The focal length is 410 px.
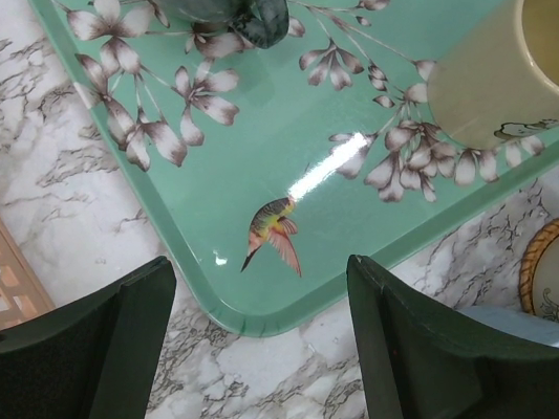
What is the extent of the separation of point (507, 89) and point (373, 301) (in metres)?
0.170

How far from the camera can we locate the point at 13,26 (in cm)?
27.7

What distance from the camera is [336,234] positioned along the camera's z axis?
27.8 centimetres

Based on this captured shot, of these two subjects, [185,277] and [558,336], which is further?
[185,277]

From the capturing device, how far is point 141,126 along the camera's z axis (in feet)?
0.898

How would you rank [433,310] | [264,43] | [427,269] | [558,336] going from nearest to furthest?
[433,310]
[558,336]
[264,43]
[427,269]

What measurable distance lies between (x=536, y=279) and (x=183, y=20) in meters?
0.304

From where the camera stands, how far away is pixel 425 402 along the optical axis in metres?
0.074

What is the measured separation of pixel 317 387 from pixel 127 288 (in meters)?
0.201

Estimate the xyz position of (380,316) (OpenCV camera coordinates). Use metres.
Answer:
(0.025, 0.027, 0.103)

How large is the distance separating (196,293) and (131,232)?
0.202ft

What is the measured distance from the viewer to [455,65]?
0.257 metres

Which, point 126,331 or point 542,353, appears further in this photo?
point 126,331

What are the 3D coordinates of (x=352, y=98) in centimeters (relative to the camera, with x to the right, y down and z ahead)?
(5.1, -7.7, 28.9)

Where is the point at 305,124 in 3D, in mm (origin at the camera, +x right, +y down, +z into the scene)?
(18, -59, 284)

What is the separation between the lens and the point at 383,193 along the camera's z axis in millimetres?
284

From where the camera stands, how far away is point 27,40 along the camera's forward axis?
0.277 m

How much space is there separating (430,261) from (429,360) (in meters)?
0.229

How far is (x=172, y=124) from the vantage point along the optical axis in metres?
0.276

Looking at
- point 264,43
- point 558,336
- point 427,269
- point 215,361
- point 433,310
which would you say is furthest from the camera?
point 427,269

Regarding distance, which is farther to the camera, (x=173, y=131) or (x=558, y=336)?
(x=173, y=131)

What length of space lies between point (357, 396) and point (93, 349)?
23.0 cm

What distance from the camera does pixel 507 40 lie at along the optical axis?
207 millimetres
